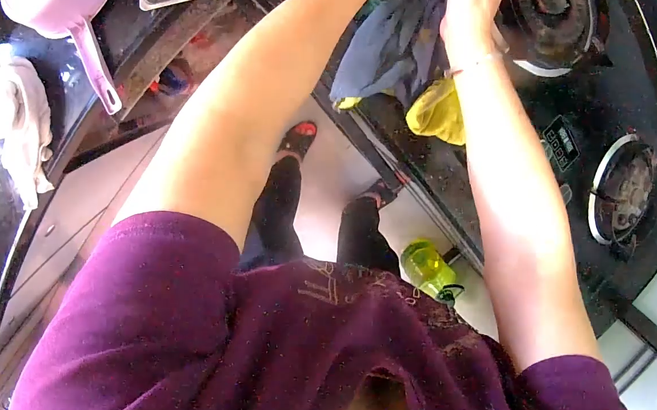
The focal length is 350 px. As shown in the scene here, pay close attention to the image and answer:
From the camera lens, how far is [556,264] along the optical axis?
24.5 cm

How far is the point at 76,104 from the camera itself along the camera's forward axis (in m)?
0.377

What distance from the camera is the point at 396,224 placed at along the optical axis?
1.493m

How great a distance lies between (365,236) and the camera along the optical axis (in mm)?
1092

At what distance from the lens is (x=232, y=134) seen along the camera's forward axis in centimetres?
21.0

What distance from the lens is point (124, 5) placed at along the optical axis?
34.3 centimetres
